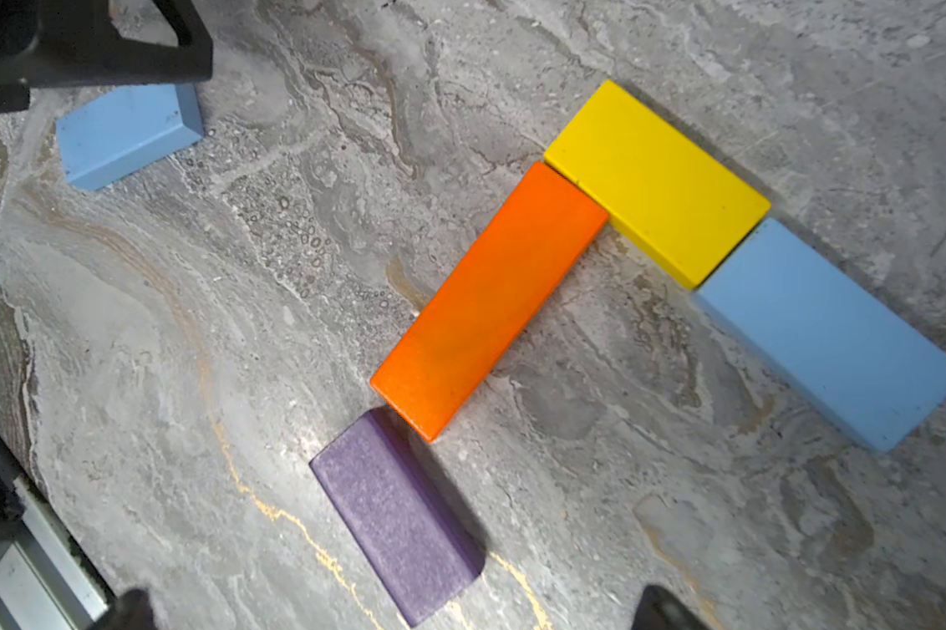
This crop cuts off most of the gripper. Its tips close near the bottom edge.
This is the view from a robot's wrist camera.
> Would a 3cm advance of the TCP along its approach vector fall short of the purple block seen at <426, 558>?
Yes
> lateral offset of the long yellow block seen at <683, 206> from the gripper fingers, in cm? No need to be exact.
Right: 8cm
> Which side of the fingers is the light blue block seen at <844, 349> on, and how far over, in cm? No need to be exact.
Right: 12cm
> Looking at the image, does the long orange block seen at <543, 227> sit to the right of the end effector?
Yes
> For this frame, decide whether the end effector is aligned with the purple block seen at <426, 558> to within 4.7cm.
No
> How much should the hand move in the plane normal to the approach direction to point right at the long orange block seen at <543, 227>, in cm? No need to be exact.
Right: 5cm; up: 3cm
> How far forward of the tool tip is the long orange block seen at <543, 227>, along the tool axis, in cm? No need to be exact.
11cm
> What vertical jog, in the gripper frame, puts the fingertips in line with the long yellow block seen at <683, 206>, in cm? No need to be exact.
Up: 4cm
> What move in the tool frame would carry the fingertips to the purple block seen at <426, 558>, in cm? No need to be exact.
Right: 1cm; down: 6cm; forward: 7cm
